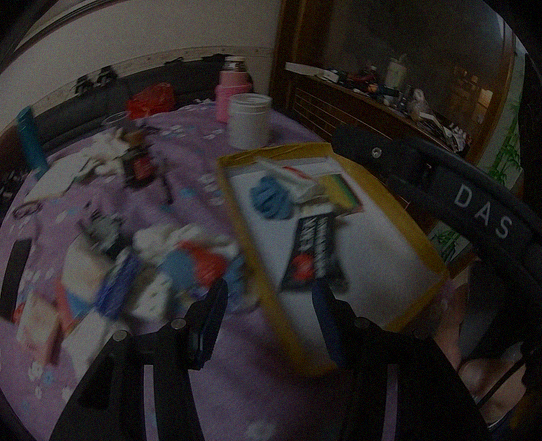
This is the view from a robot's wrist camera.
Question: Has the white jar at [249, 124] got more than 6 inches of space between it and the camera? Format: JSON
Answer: {"value": true}

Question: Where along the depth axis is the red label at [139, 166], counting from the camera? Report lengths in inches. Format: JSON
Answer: {"value_in": 10.9}

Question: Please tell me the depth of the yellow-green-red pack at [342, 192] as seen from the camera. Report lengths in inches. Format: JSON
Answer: {"value_in": 12.2}

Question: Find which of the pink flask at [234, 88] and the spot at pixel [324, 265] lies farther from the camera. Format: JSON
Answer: {"value": "pink flask at [234, 88]"}

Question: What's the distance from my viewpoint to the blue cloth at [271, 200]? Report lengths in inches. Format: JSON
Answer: {"value_in": 10.6}

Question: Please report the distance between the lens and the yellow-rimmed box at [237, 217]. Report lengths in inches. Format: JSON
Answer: {"value_in": 9.2}

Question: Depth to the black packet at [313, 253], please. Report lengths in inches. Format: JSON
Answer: {"value_in": 8.5}

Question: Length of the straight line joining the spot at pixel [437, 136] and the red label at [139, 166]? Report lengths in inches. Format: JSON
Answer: {"value_in": 38.3}

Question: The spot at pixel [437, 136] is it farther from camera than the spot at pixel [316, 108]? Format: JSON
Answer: {"value": false}

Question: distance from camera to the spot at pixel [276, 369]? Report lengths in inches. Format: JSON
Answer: {"value_in": 6.5}

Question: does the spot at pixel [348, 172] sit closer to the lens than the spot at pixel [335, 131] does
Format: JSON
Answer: {"value": false}

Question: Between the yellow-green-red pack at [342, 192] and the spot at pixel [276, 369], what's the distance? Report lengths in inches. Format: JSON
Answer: {"value_in": 10.4}

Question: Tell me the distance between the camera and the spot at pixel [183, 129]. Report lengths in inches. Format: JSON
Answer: {"value_in": 18.1}

